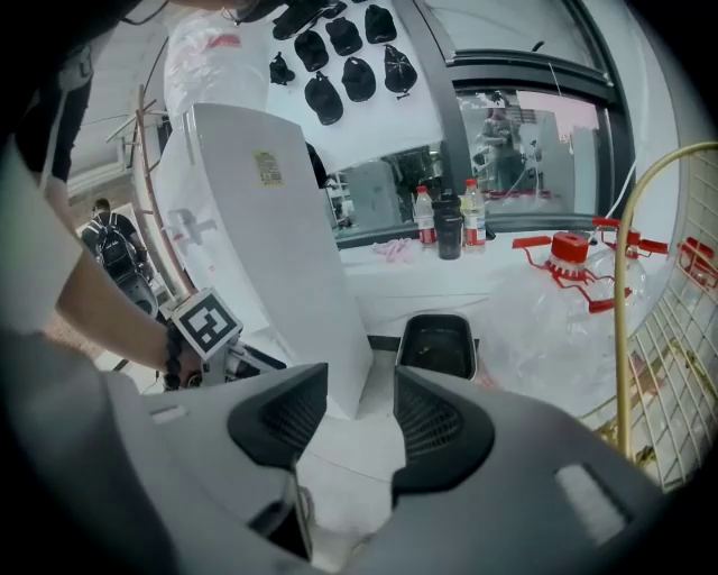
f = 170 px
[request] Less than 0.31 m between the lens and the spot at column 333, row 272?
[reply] Nope.
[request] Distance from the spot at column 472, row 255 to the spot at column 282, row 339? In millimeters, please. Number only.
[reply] 572
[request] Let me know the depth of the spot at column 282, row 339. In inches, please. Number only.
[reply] 11.4
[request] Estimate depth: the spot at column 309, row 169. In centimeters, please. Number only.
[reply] 35.6
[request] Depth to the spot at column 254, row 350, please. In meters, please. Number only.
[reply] 0.268
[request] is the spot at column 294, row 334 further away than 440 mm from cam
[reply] Nope.
